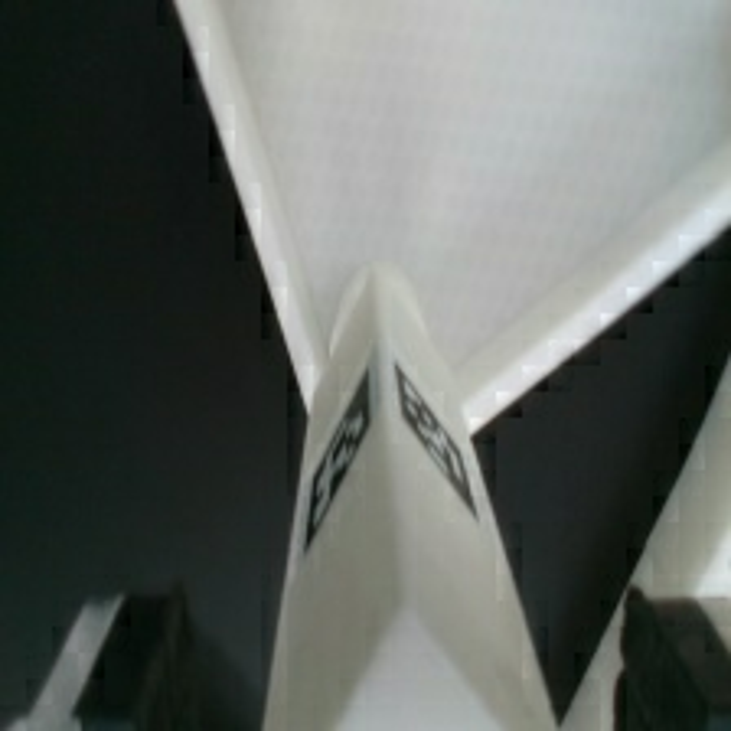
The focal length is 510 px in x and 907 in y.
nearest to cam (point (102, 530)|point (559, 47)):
point (559, 47)
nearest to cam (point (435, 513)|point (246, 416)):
point (435, 513)
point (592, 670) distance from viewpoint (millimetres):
208
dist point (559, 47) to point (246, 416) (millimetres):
137
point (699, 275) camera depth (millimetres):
190
